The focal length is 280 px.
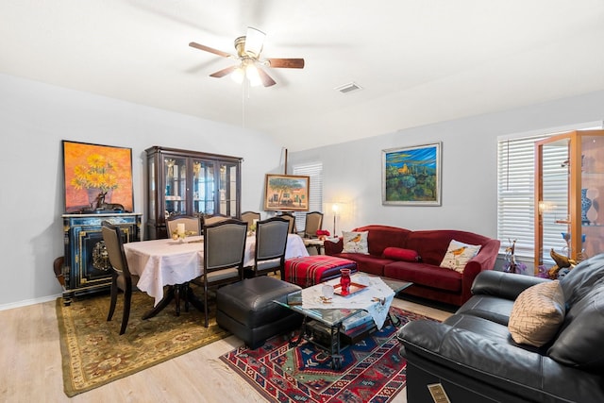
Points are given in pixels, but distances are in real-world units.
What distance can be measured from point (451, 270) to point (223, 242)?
272cm

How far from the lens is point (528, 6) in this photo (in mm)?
2074

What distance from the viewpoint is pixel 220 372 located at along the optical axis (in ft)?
6.84

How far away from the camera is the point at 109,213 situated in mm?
3688

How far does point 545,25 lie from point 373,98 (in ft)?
6.52

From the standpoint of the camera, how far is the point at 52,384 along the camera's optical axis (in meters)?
1.93

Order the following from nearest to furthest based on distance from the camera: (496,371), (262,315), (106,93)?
(496,371), (262,315), (106,93)

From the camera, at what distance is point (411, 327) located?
1.52 meters

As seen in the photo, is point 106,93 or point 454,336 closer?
point 454,336

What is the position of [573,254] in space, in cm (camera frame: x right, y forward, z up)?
(276, 282, -54)

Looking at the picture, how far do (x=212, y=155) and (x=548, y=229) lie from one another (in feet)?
15.6

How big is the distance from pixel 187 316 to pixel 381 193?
348 cm

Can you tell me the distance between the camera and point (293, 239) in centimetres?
399

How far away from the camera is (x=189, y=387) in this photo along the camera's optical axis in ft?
6.29

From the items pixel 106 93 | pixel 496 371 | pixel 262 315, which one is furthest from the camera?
pixel 106 93

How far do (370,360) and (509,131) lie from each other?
334 cm

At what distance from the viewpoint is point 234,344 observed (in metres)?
2.51

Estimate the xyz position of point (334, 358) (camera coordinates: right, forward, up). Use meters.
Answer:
(0.25, 2.13, -1.21)

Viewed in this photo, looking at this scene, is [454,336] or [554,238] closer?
[454,336]

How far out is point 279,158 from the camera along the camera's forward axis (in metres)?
6.43

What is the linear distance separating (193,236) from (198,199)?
1.05 m

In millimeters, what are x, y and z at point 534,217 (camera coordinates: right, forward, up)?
(2796, 3328, -193)

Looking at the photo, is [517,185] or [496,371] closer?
[496,371]
